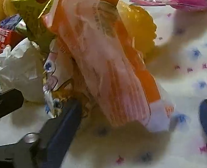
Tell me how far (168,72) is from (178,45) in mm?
31

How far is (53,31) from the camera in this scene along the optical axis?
0.385 feet

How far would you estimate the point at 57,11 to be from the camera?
11.0 cm

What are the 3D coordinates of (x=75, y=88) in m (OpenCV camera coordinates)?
(-0.020, 0.004, 0.134)

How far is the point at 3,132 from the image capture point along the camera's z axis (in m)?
0.20

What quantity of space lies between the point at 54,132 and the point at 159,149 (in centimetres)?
7.3

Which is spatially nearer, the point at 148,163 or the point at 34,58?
the point at 148,163

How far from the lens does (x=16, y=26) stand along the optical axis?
21.1cm

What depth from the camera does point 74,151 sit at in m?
0.15

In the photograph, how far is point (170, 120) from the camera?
0.418 ft

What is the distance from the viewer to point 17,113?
0.671ft

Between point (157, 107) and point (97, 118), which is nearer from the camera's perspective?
point (157, 107)

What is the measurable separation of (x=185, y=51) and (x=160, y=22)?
0.05 m

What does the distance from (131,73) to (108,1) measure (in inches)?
1.77

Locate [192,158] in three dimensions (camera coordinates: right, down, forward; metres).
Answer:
(0.055, 0.051, 0.106)

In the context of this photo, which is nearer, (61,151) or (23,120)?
(61,151)

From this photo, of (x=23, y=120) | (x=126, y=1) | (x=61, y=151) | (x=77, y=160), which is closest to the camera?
(x=61, y=151)

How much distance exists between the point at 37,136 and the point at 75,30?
64mm

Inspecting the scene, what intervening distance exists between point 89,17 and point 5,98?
10.8 centimetres

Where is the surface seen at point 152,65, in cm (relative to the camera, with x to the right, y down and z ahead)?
(4.4, -1.6, 16.1)

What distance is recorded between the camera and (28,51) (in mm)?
170

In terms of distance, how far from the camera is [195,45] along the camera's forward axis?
5.95 inches

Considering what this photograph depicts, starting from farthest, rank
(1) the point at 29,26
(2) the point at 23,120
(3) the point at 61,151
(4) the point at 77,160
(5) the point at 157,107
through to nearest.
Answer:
(2) the point at 23,120 > (1) the point at 29,26 > (4) the point at 77,160 > (5) the point at 157,107 > (3) the point at 61,151
